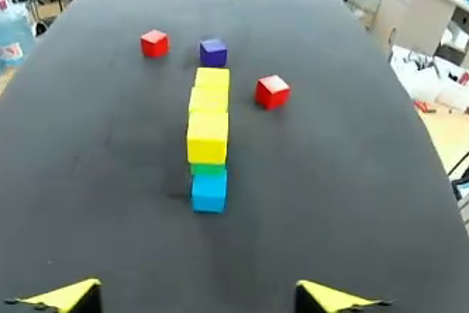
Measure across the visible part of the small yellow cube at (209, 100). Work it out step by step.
True size ≈ 3.2 cm
Edges: (190, 100), (227, 100)
Size in the image = 227 - 190 = 37 px
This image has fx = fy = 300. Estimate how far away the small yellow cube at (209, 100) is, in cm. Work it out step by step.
Depth = focal length × true size / size in the image = 300 × 3.2 / 37 = 25.9 cm
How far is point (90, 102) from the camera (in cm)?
38.0
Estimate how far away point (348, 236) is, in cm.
27.5
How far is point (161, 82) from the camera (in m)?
0.40
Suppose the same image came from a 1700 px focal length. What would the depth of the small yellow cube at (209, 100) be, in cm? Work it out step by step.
Depth = focal length × true size / size in the image = 1700 × 3.2 / 37 = 147.0 cm
